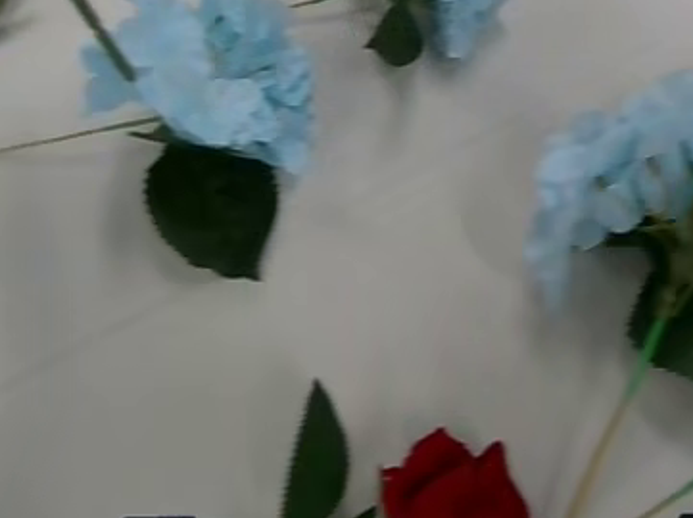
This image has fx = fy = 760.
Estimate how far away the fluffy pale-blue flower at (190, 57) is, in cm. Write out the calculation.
Actual span ≈ 13.3 cm
Opposite edges: (116, 35), (310, 94)
Span in pixels = √((310 − 116)² + (94 − 35)²) = 203 px
Distance = focal length × actual span ÷ span in pixels = 760 × 13.3 ÷ 203 = 49.8 cm
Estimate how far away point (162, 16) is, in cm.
46.6
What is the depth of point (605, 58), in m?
0.50
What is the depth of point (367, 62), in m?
0.55
